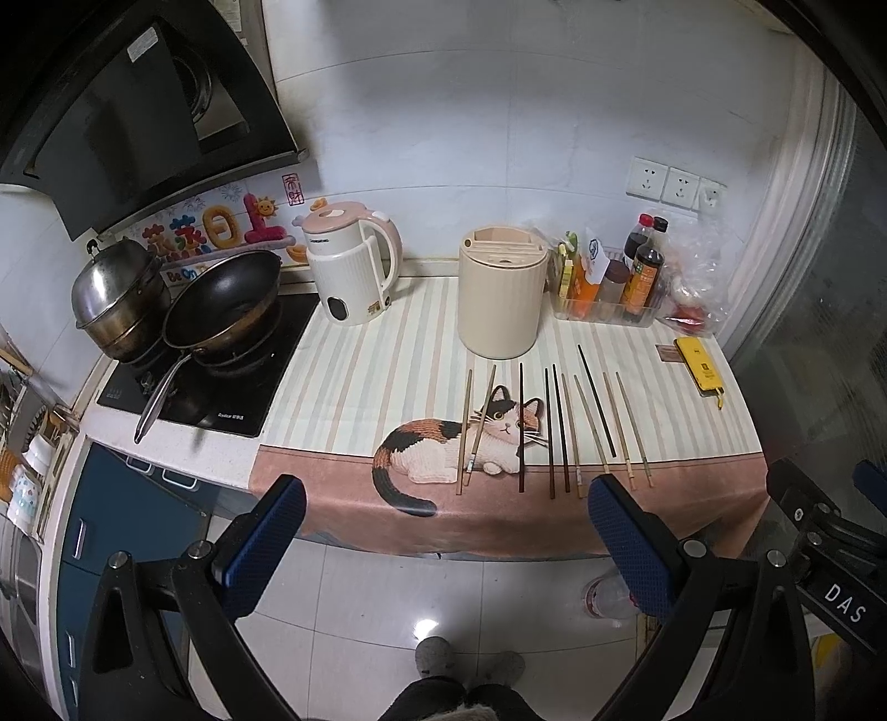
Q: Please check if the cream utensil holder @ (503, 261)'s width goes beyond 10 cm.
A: yes
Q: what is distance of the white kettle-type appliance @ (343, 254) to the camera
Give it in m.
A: Roughly 0.539 m from the viewpoint.
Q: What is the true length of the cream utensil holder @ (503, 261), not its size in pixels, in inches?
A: It measures roughly 8.8 in.
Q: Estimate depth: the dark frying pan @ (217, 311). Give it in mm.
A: Close to 627 mm.
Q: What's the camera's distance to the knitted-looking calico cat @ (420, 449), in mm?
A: About 483 mm from the camera.
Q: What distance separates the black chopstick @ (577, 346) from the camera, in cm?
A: 59.4 cm.
